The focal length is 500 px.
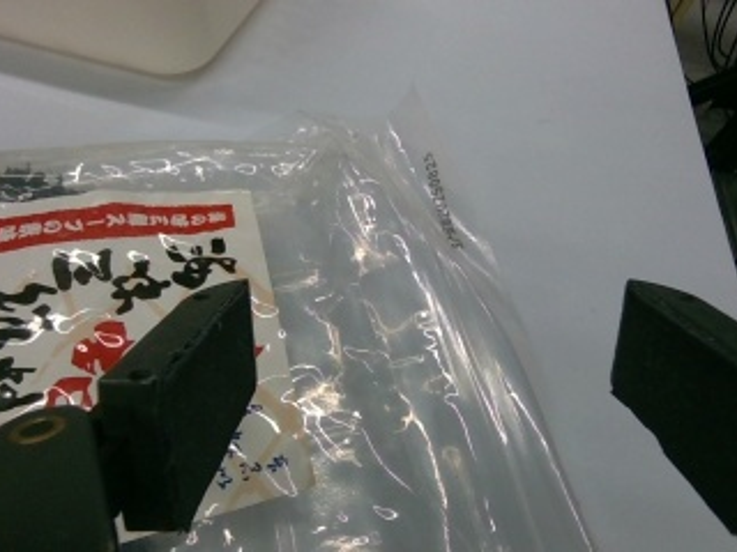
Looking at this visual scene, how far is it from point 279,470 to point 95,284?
0.07 meters

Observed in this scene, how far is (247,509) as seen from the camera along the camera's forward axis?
13.0 centimetres

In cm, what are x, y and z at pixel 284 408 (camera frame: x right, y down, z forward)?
(-2.1, 3.4, 12.9)

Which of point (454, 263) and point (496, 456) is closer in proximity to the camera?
point (496, 456)

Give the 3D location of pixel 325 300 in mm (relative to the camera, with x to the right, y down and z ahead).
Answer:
(-14, 8, 169)

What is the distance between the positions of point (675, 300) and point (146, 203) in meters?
0.15

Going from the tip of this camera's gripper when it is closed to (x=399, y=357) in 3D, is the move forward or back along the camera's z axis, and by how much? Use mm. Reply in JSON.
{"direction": "forward", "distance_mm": 49}

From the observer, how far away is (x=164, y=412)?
0.07 metres

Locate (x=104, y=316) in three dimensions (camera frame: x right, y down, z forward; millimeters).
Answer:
(-71, 11, 138)

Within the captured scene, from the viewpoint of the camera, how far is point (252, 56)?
0.24 meters

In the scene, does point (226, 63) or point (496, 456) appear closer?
point (496, 456)

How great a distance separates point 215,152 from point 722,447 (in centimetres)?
18.8

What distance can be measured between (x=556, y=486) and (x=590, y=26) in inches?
10.77

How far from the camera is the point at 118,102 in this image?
21.6cm

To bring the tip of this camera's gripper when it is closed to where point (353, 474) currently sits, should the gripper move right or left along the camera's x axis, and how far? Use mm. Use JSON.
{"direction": "left", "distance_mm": 18}

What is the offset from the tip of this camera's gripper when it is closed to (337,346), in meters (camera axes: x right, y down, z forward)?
(-0.024, 0.016, 0.048)

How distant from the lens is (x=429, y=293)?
6.91 inches

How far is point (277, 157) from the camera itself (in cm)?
20.4

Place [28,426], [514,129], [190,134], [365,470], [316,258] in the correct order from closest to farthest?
[28,426] → [365,470] → [316,258] → [190,134] → [514,129]

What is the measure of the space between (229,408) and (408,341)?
3.42 inches

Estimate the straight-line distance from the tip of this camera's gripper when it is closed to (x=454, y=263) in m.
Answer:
0.07

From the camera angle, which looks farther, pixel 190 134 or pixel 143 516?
pixel 190 134

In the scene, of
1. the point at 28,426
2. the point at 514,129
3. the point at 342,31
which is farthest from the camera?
the point at 342,31

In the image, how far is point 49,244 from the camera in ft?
0.48

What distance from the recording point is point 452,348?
6.48 inches

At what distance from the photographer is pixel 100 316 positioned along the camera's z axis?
5.42 inches

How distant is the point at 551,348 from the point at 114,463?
5.64 inches
